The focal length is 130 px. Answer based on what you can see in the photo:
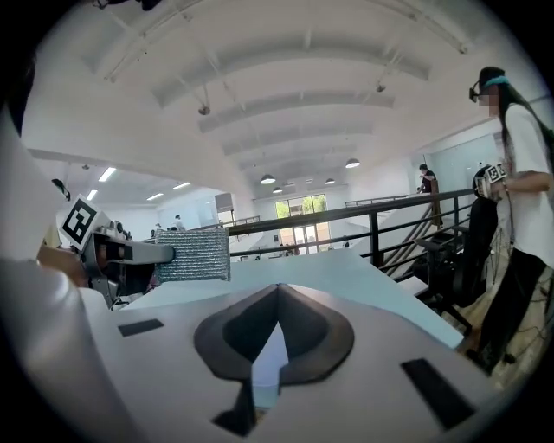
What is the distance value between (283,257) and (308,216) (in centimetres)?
36.2

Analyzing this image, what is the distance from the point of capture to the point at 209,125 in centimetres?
279.4

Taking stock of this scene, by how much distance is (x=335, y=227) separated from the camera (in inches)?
279.91

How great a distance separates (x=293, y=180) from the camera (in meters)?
6.414

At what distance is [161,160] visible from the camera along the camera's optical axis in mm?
2105

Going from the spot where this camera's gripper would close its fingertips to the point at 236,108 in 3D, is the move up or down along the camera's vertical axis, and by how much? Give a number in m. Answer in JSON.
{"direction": "up", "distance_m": 2.732}

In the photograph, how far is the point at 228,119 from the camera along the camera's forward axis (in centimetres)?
277.6

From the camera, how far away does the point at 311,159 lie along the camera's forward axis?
18.167 feet

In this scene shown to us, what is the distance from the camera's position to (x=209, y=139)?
3402mm

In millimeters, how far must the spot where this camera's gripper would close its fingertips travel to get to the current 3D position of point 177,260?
179

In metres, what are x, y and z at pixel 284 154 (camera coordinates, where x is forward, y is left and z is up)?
(5.063, -0.270, 2.742)

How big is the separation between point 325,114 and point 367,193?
12.284ft

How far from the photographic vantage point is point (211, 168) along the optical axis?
3796 millimetres

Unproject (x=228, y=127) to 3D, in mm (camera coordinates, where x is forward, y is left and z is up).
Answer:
(3124, 1390, 2646)

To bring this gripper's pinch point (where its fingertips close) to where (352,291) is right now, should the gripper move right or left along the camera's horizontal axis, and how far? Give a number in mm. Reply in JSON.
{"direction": "right", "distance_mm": 292}

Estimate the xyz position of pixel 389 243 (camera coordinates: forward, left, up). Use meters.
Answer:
(2.104, -2.228, -0.460)

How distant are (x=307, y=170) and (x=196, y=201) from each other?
5580mm

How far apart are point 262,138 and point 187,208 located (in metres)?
4.790

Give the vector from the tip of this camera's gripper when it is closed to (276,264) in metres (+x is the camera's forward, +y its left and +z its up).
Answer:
(0.719, 0.001, -0.234)

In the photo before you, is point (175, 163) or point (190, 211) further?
point (190, 211)

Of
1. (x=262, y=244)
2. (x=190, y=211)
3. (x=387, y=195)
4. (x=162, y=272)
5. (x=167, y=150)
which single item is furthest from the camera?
(x=262, y=244)

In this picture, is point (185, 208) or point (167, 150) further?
point (185, 208)

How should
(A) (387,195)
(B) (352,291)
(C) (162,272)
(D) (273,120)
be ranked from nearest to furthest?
(C) (162,272) → (B) (352,291) → (D) (273,120) → (A) (387,195)

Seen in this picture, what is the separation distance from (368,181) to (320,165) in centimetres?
226.1

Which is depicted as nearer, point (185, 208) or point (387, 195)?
point (387, 195)

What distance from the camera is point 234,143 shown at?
3905 millimetres

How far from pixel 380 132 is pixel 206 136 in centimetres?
558.9
